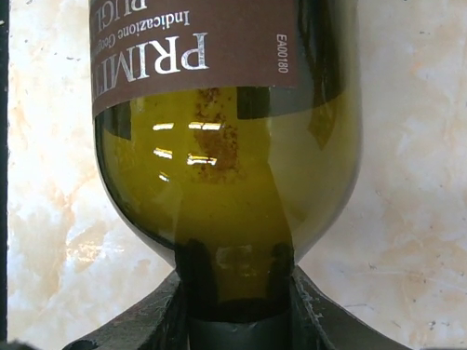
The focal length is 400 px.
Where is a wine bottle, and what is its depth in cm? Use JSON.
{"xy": [227, 85], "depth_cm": 8.1}
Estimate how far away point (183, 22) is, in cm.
7.9
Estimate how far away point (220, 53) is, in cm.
8.0
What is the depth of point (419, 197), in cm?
19.3
